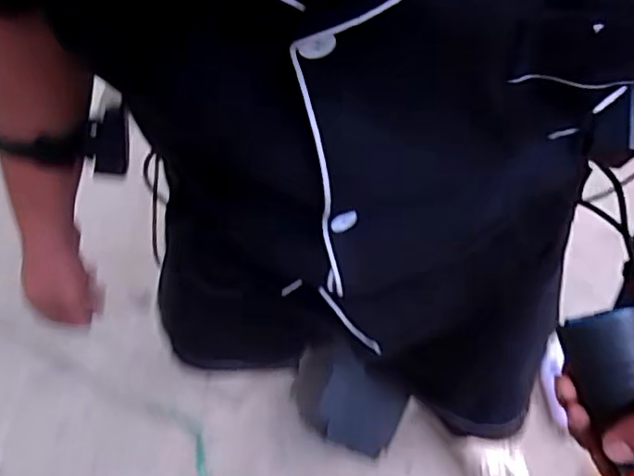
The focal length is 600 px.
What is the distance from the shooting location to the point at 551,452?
4.410 feet

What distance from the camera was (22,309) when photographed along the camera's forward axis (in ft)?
5.094

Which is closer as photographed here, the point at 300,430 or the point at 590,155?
the point at 590,155

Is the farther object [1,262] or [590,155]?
[1,262]

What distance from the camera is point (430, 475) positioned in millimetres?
1341

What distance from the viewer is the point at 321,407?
1.160 metres

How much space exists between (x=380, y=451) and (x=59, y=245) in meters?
0.789

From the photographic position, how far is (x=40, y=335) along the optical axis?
1.515m

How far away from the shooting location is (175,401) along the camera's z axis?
4.544ft

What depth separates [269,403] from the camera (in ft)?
4.491

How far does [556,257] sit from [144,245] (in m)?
1.137

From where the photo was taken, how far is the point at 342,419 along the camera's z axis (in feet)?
3.738

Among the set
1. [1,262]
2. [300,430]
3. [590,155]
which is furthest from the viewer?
[1,262]

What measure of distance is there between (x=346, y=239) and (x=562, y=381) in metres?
0.158

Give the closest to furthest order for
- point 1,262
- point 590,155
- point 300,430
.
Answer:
point 590,155, point 300,430, point 1,262

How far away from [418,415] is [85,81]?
1110 millimetres

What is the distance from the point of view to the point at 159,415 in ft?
4.525

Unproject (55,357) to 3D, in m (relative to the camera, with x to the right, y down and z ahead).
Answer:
(-0.659, 0.299, 1.484)

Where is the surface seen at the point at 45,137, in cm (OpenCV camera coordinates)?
(-24.6, -9.1, 52.7)

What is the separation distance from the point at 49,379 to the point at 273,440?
22.91 inches

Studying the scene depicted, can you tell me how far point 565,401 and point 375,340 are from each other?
0.669 ft

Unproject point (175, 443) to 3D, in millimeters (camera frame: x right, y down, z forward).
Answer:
(-323, 462, 1358)

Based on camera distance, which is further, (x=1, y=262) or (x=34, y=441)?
(x=1, y=262)
